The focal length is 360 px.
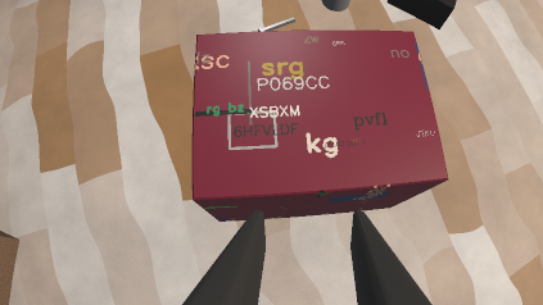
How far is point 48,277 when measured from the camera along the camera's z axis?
228mm

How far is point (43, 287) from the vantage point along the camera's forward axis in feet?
0.739

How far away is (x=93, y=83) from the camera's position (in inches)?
10.80

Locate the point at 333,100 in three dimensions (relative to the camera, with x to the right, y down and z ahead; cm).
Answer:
(3.0, -2.5, 17.0)

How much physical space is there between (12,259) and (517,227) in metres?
0.405

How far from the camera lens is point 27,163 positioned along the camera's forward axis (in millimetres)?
253

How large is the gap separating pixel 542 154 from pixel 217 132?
11.20 inches

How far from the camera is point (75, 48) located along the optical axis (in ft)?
0.935

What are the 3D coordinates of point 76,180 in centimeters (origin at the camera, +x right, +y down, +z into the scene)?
(-15.1, 2.3, 25.1)

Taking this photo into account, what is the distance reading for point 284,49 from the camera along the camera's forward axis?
0.178m

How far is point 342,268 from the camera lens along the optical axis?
0.235m

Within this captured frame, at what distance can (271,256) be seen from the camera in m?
0.237

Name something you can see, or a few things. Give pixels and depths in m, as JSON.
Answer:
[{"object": "hex key", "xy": [277, 24], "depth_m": 0.287}, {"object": "box", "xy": [311, 123], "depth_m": 0.167}]
